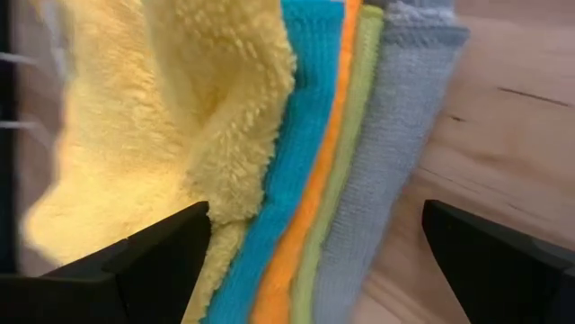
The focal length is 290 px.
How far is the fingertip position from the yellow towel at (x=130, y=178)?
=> 9.4cm from the fingertips.
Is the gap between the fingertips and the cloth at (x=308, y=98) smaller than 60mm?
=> Yes
